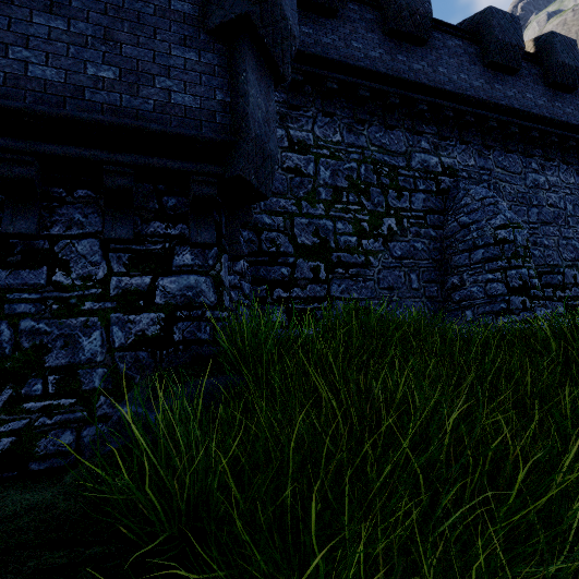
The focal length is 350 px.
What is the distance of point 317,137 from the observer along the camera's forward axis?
913 cm

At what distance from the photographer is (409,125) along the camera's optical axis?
1053 centimetres

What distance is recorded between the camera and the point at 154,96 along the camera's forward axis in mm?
4179

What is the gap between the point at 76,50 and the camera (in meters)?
3.90

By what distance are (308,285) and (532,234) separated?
8522 millimetres

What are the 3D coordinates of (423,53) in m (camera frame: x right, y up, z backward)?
(3.94, 6.96, -10.55)

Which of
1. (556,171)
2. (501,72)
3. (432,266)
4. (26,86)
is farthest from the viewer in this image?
(556,171)

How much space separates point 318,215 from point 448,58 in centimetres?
703

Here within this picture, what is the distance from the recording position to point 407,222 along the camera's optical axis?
9844 millimetres

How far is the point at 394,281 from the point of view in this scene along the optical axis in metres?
9.32

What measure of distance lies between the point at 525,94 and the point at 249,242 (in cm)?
1129

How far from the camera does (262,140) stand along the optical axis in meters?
4.73

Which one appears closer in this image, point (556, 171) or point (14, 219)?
point (14, 219)

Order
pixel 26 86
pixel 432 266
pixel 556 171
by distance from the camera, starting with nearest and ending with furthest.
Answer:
pixel 26 86 → pixel 432 266 → pixel 556 171

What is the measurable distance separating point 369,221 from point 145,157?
6481 millimetres

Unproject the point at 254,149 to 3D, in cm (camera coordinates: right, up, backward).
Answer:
(-47, 184, -459)

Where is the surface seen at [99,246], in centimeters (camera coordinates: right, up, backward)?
(-229, 51, -410)

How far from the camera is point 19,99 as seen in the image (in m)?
3.58

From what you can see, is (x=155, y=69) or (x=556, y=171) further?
(x=556, y=171)

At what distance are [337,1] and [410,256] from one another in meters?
6.86

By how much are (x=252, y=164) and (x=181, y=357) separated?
2.66 meters

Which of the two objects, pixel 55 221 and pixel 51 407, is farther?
pixel 55 221

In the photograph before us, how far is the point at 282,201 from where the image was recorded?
8404 millimetres
